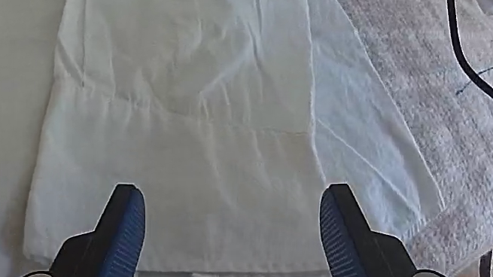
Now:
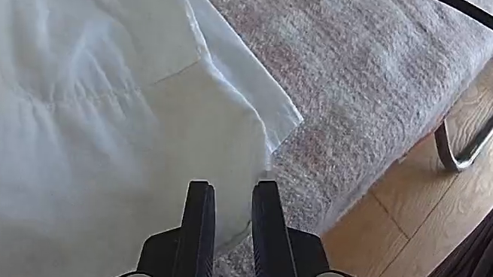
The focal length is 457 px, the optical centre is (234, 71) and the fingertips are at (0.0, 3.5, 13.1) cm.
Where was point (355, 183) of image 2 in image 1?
[463, 261]
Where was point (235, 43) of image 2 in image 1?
[410, 139]
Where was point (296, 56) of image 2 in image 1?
[442, 161]
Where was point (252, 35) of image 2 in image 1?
[418, 139]
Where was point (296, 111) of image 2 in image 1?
[442, 201]
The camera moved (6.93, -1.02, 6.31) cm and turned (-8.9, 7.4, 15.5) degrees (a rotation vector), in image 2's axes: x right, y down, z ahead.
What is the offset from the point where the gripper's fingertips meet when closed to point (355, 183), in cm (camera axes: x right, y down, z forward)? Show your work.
In image 1: (463, 261)
Lens distortion: too large to triangulate
Estimated depth ≈ 18.7 cm
Right of the camera ≈ 5.2 cm
Down from the camera ≈ 4.8 cm
From the fingertips = (right, down, depth) − fingertips = (5.2, 4.8, 18.7) − (0.0, 3.5, 13.1) = (5.2, 1.3, 5.6) cm
Between the fingers? no
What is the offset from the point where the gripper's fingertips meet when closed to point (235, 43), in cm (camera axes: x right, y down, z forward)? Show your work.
In image 1: (410, 139)
Lens distortion: too large to triangulate
Estimated depth ≈ 19.0 cm
Right of the camera = (x − centre x) × depth ÷ focal length = (235 − 234) × 19.0 ÷ 457 = 0.0 cm
Down from the camera = (y − centre y) × depth ÷ focal length = (43 − 71) × 19.0 ÷ 457 = -1.2 cm
From the fingertips = (right, down, depth) − fingertips = (0.0, -1.2, 19.0) − (0.0, 3.5, 13.1) = (0.0, -4.7, 5.9) cm
Between the fingers? no
